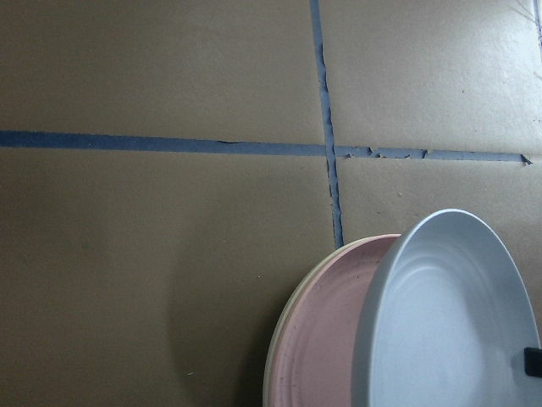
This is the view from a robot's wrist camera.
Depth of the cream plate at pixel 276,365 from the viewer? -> Depth: 10 in.
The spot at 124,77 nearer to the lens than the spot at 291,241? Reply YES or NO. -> YES
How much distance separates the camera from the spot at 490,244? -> I'd estimate 12 in.
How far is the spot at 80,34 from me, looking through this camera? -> 10 in.
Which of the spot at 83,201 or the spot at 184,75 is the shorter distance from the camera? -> The spot at 83,201.
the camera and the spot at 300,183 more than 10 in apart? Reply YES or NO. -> YES
